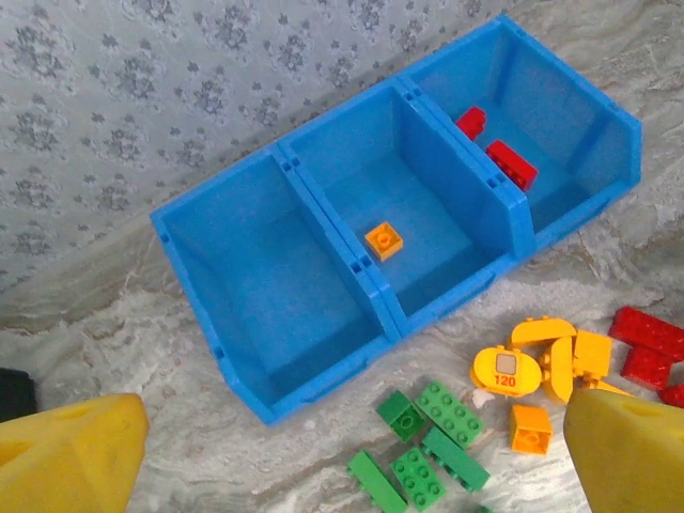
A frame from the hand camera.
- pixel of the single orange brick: column 384, row 241
